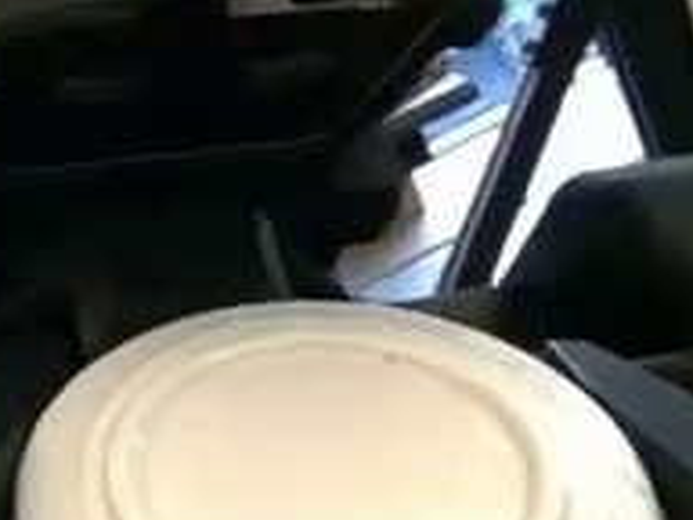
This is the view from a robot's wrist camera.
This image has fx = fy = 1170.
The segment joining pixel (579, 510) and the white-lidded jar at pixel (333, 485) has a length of 1.6 cm.
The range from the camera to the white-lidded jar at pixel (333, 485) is 8.0 cm.
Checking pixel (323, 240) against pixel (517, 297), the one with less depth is pixel (323, 240).
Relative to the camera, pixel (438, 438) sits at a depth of 8.5 cm.
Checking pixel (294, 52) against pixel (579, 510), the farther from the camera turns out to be pixel (294, 52).
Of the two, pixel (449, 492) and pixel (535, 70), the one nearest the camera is pixel (449, 492).
